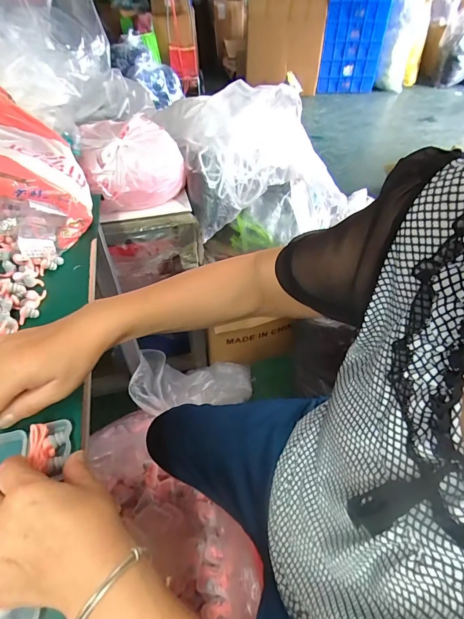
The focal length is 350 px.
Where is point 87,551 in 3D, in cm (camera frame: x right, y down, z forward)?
(-9.0, 14.9, 21.6)

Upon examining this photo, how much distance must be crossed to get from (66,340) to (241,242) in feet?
2.179

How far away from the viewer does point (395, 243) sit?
0.874 feet

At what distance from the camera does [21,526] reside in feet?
0.731

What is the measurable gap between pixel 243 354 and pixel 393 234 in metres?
0.953

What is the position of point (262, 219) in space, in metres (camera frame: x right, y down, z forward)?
(0.076, -0.223, 0.870)

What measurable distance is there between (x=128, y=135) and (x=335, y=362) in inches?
31.32

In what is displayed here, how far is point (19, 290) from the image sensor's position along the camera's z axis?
44.5 cm

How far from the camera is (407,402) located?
235mm

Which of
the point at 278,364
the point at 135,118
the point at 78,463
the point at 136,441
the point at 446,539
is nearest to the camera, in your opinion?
the point at 446,539

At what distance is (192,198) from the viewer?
787 millimetres

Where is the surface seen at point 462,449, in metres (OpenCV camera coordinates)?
(0.125, 0.076, 0.190)

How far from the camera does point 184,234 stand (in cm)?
77.9

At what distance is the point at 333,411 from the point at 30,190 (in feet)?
1.563

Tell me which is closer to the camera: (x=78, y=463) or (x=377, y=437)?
(x=377, y=437)

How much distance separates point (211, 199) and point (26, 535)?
66.0cm

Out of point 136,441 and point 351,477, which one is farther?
point 136,441

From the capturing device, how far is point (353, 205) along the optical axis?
121.6 centimetres

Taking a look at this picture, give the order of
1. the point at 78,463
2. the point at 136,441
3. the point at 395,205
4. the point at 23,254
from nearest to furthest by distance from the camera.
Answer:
the point at 395,205
the point at 78,463
the point at 23,254
the point at 136,441

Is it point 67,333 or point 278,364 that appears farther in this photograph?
point 278,364

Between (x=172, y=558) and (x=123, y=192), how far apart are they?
670 millimetres

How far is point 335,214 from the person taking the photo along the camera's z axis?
1.191 metres

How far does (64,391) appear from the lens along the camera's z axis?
0.301 m
